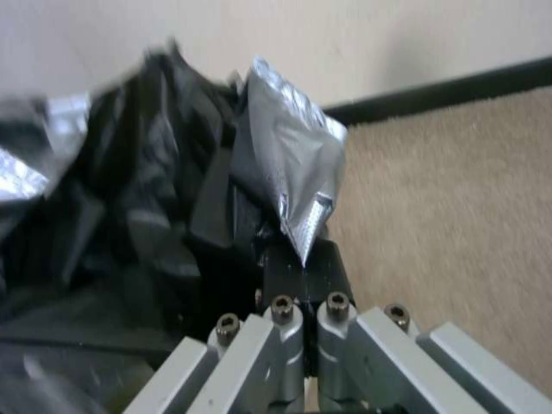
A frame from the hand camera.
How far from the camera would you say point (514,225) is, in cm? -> approx. 47.0 cm
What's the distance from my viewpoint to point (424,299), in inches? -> approx. 17.7 in
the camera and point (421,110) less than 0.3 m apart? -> no
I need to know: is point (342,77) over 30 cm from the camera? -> yes
